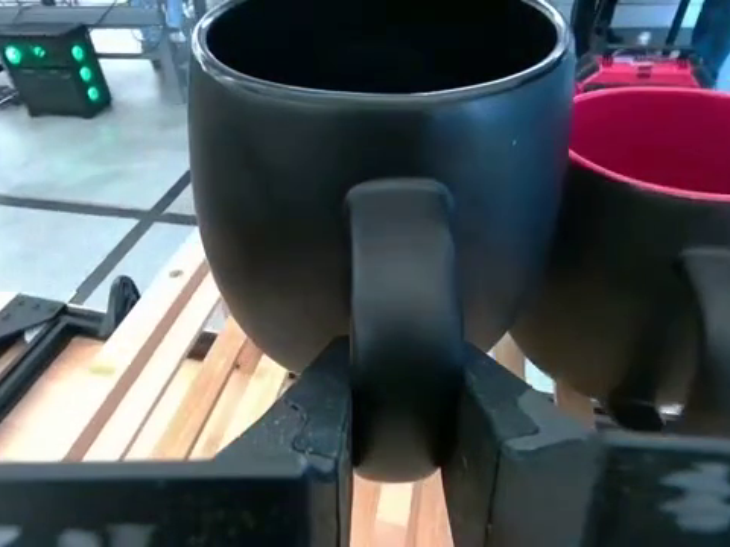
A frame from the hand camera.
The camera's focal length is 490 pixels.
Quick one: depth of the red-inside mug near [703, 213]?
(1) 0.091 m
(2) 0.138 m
2
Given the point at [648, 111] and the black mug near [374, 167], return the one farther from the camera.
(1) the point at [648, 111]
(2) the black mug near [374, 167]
1
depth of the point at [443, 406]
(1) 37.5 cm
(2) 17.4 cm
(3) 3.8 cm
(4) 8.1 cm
4
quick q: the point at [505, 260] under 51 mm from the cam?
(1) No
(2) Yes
1
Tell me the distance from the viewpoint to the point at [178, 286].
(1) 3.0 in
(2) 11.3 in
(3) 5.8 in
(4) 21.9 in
2
